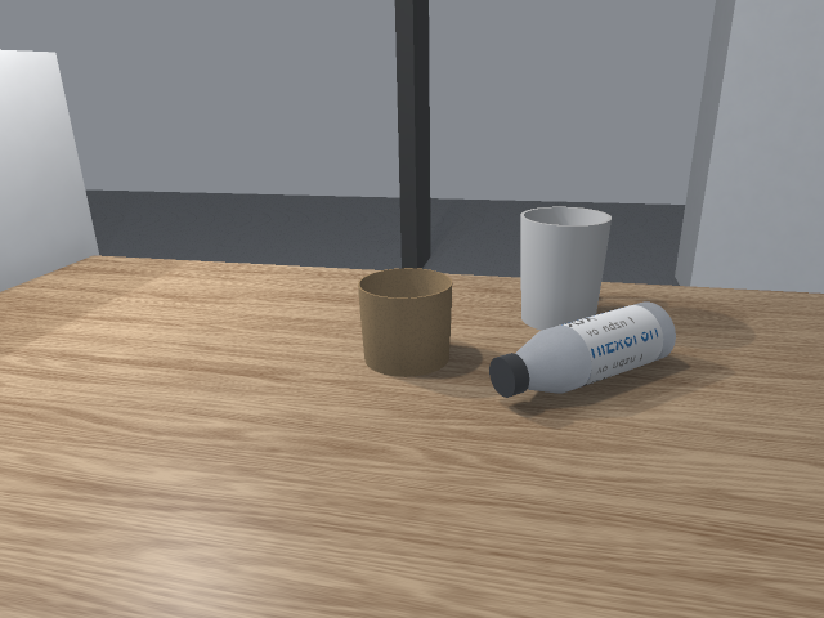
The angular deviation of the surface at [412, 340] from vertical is 2°.
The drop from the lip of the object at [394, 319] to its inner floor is 6cm.
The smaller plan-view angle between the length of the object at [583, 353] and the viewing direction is 60°.
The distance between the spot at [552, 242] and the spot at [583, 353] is 13cm.
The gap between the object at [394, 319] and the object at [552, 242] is 9cm.
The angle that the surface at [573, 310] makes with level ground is 87°.
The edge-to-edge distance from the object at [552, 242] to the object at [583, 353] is 4cm.
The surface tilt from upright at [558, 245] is 3°.
